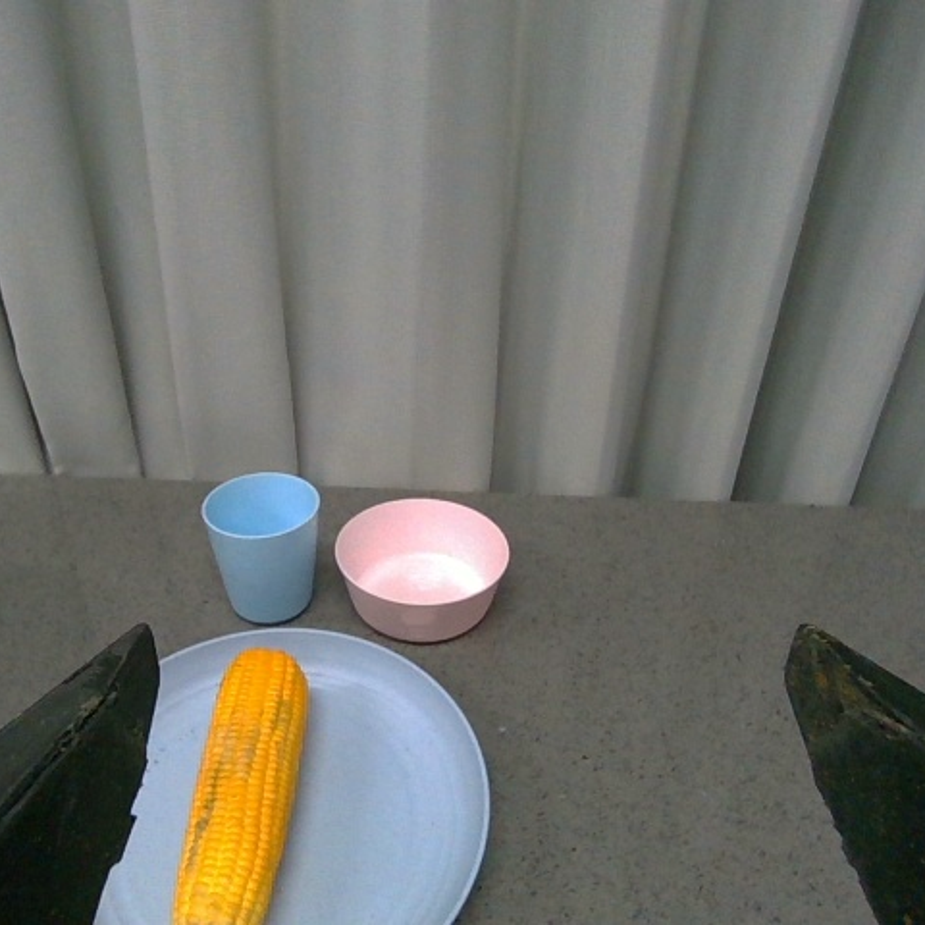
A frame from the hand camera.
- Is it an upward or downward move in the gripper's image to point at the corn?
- down
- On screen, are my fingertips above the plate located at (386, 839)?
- yes
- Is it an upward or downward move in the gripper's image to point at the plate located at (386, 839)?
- down
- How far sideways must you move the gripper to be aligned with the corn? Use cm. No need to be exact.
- left 8 centimeters
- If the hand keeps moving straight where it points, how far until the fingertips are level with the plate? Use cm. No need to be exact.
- 17 centimeters
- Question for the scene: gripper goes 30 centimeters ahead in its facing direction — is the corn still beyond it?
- no
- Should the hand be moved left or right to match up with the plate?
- left
